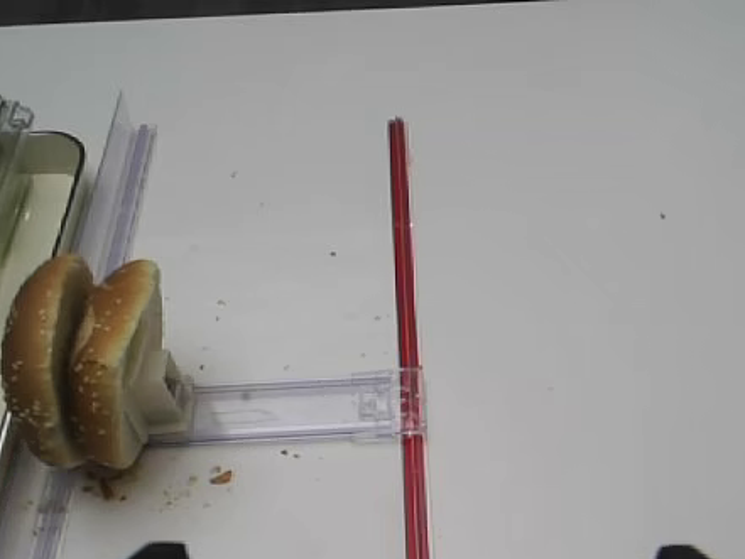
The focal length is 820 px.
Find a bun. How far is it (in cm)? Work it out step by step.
Location: (49, 304)
Edge pixels: (39, 459), (49, 260)
Apparent size = √((49 - 39)² + (459 - 260)²) = 199 px
Physical size ≈ 8.2 cm
Depth = focal length · physical size / apparent size = 820 · 8.2 / 199 = 33.8 cm
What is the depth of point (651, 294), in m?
0.452
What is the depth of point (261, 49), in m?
0.599
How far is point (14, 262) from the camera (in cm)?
47.3
